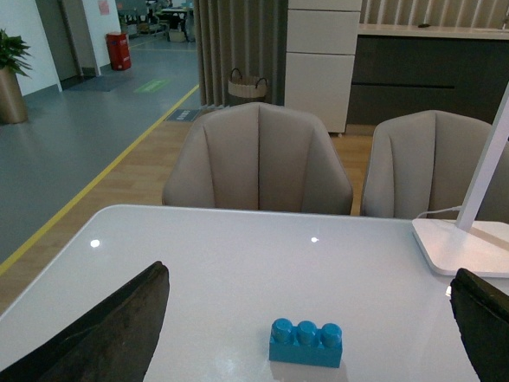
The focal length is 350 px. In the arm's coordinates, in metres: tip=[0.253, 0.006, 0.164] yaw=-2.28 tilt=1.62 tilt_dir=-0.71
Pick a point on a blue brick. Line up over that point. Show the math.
Blue brick: pixel (305, 342)
Going straight down, the gripper lands: below the image
Error right in the image ≈ 0.037 m
Error up in the image ≈ 0.232 m
Image right, in the arm's axes = (cos(yaw), sin(yaw)) = (cos(-2.28), sin(-2.28)) = (-0.651, -0.759)
Image up, in the arm's axes = (-sin(yaw), cos(yaw)) = (0.759, -0.651)
Move = error right × image right + error up × image up = 0.037 × (-0.651, -0.759) + 0.232 × (0.759, -0.651) = (0.152, -0.179) m
Target = tip + move = (0.253, 0.006) + (0.152, -0.179) = (0.405, -0.173) m
Length of the move = √(0.152² + (-0.179)²) = 0.235 m
Lined up to begin with (within 0.02 m)? 0.235 ≥ 0.02, so no
